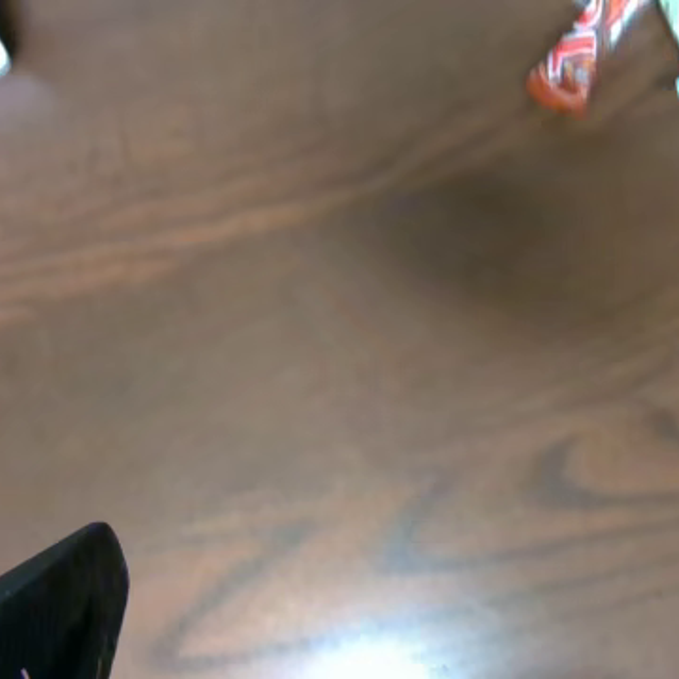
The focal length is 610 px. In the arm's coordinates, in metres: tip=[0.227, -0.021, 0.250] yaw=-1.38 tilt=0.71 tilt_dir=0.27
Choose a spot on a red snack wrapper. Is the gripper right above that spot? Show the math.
Red snack wrapper: at (561, 82)
Where the gripper would land: (446, 526)
Error right in the image ≈ 0.074 m
Error up in the image ≈ 0.266 m
Image right, in the arm's axes = (cos(yaw), sin(yaw)) = (cos(-1.38), sin(-1.38)) = (0.190, -0.982)
Image up, in the arm's axes = (-sin(yaw), cos(yaw)) = (0.982, 0.190)
Move = error right × image right + error up × image up = 0.074 × (0.190, -0.982) + 0.266 × (0.982, 0.190) = (0.275, -0.022) m
New position = tip + move = (0.227, -0.021) + (0.275, -0.022) = (0.502, -0.043) m
Distance to move = √(0.275² + (-0.022)²) = 0.276 m
Lined up (within 0.02 m)? 0.276 ≥ 0.02, so no
